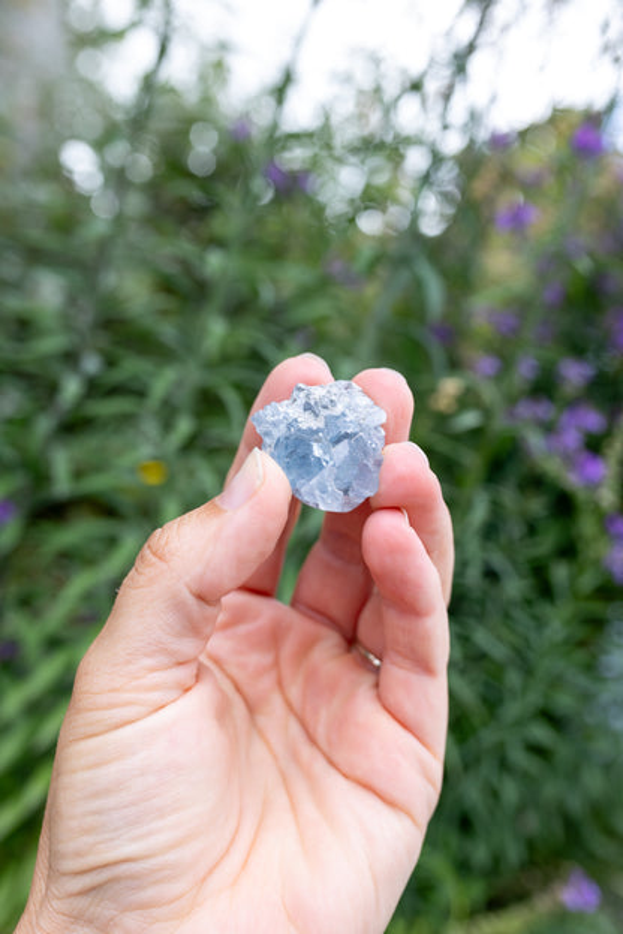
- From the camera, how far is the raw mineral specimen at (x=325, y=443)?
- 18.7cm
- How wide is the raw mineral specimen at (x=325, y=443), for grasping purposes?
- 2.8cm
